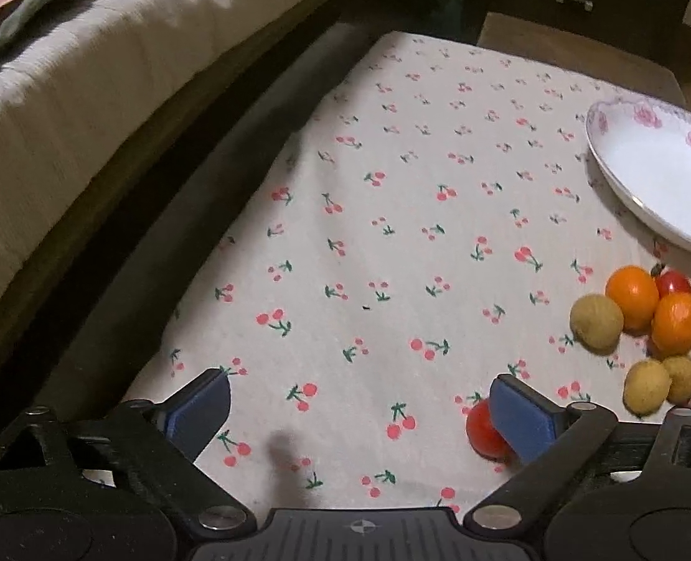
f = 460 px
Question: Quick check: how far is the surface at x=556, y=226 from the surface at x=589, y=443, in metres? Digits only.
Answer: 0.238

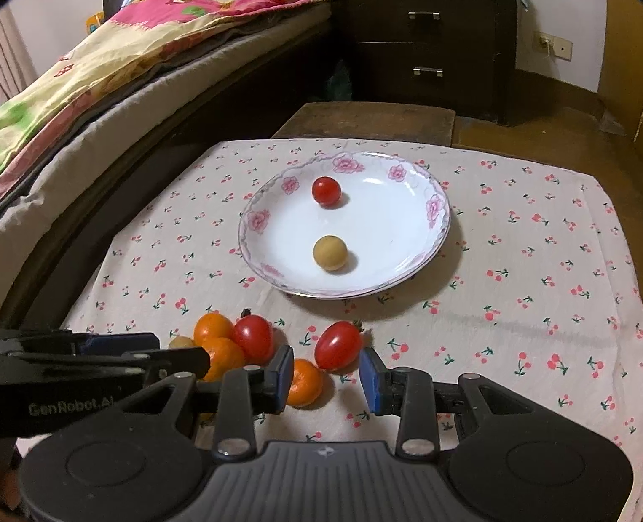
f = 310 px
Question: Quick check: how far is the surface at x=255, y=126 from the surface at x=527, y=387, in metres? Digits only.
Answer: 0.640

